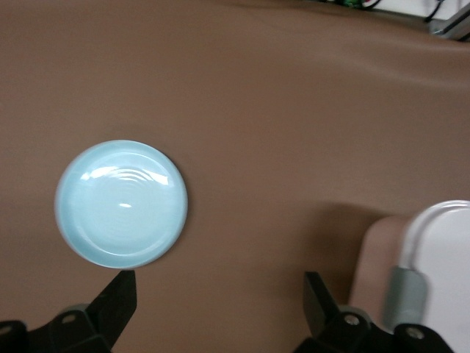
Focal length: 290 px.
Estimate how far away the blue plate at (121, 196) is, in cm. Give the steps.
True size ≈ 18.9 cm
Edge pixels: (55, 204), (186, 204)
Size in the image = 186 - 55 = 131 px
Distance = focal length × true size / size in the image = 290 × 18.9 / 131 = 41.8 cm
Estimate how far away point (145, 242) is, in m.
0.421
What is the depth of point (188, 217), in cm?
43.4
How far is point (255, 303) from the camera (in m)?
0.429
